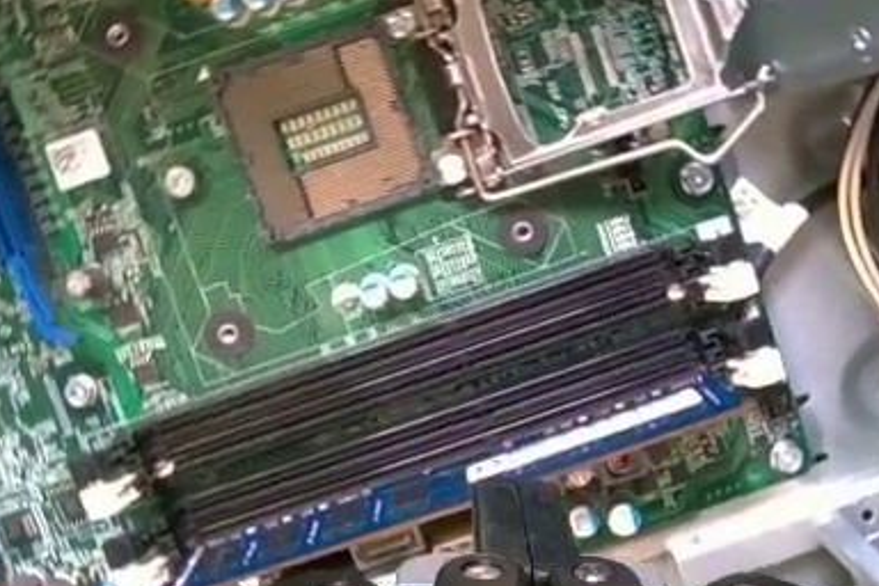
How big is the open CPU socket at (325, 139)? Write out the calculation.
True span ≈ 4.0 cm
Edge pixels: (295, 52), (353, 216)
Span in the image = √((353 - 295)² + (216 - 52)²) = 174 px
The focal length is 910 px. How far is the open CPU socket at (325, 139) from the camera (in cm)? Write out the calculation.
Distance = focal length · true span / span in the image = 910 · 4.0 / 174 = 20.9 cm
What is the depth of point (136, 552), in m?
0.21
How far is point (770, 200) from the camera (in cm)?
22.6
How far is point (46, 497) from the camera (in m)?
0.22
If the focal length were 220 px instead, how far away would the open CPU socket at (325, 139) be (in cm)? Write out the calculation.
Distance = focal length · true span / span in the image = 220 · 4.0 / 174 = 5.1 cm
